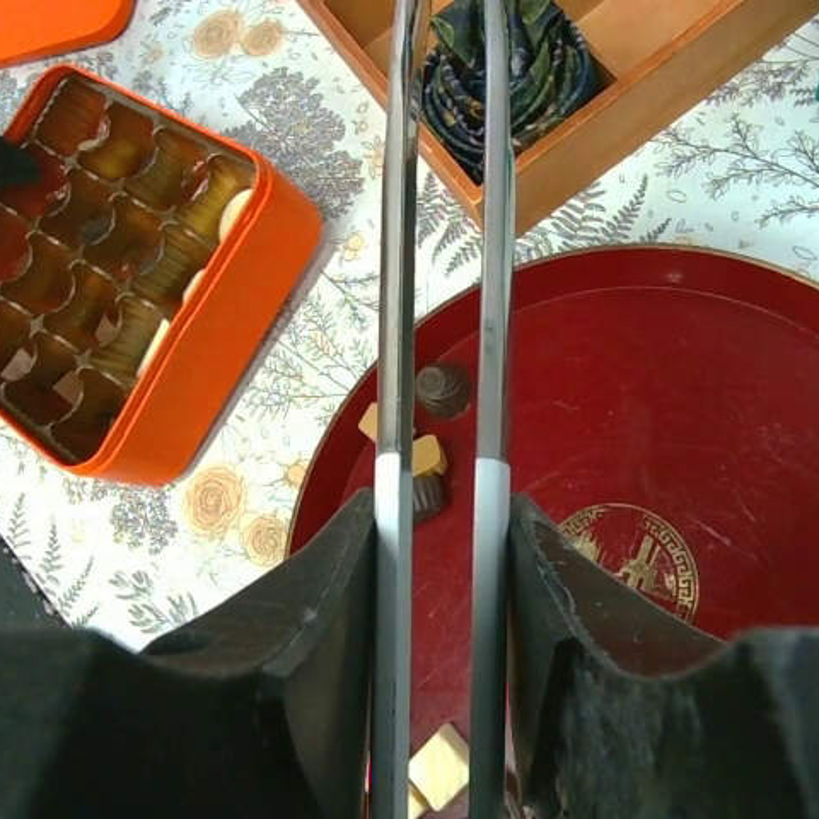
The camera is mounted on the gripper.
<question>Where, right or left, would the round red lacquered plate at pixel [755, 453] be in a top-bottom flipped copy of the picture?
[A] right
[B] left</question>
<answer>A</answer>
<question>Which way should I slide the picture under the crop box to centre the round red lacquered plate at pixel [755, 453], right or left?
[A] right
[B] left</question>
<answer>B</answer>
